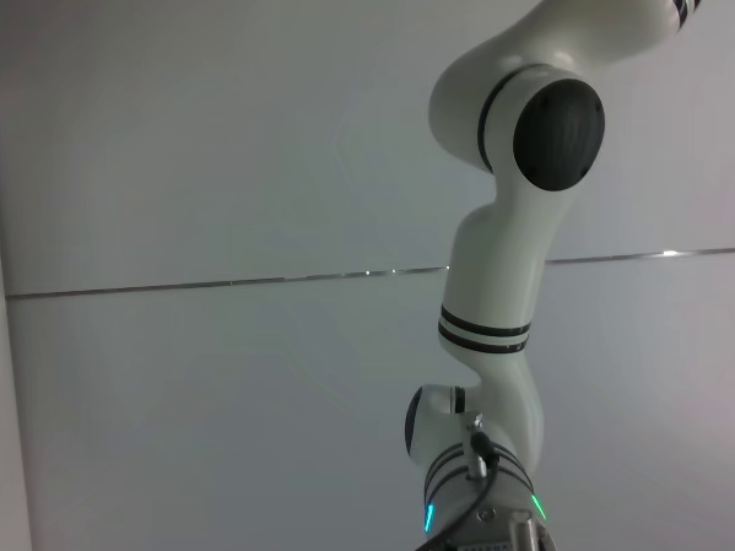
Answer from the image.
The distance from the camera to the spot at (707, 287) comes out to 886 millimetres.
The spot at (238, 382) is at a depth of 784 millimetres.
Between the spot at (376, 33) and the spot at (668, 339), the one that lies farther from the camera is the spot at (668, 339).
